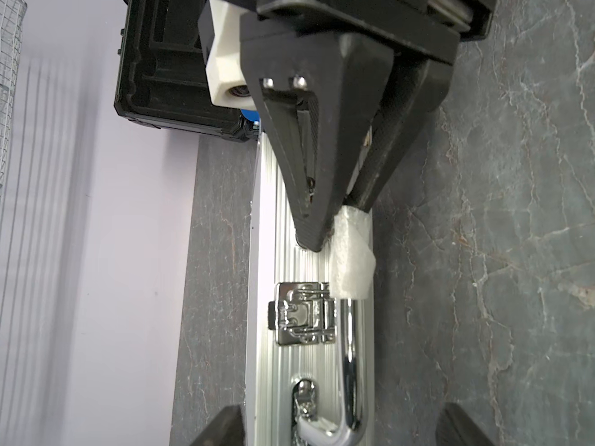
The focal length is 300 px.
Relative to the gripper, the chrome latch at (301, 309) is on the left.
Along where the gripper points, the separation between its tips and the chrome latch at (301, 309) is 56 mm.
